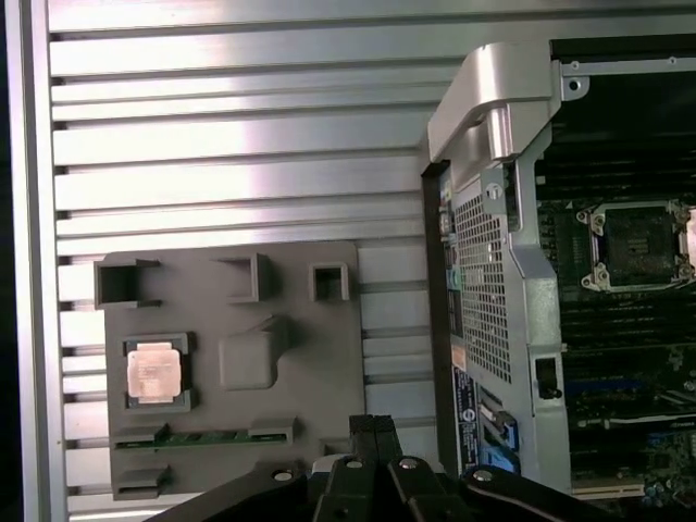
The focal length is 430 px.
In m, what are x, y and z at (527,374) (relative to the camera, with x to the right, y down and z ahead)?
(0.090, 0.054, 0.212)

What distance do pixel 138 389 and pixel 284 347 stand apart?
124 millimetres

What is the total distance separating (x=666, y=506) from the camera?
1.172 feet

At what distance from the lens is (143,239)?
1.233ft

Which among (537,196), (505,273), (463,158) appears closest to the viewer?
(505,273)

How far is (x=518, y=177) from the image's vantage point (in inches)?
8.93

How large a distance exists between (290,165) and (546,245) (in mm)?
229

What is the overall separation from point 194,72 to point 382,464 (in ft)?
1.236

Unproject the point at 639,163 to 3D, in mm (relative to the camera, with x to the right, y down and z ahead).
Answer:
(250, -86, 363)

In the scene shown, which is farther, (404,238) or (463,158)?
(404,238)

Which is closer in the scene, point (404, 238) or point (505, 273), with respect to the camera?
point (505, 273)

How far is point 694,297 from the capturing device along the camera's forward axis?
0.362 meters

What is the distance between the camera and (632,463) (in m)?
0.357

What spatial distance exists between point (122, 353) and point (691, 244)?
1.574 ft

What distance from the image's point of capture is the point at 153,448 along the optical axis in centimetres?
34.1

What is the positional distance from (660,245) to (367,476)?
37.3 centimetres

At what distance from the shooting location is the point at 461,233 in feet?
1.023

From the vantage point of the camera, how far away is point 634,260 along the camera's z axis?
36.0 cm

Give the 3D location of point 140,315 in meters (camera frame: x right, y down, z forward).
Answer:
(-0.175, 0.043, 0.368)

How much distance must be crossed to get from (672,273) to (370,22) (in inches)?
13.38

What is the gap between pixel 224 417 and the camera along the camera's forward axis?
0.366 meters

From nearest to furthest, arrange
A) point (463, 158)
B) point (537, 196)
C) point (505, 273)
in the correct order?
point (505, 273)
point (463, 158)
point (537, 196)

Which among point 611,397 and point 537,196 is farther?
point 537,196
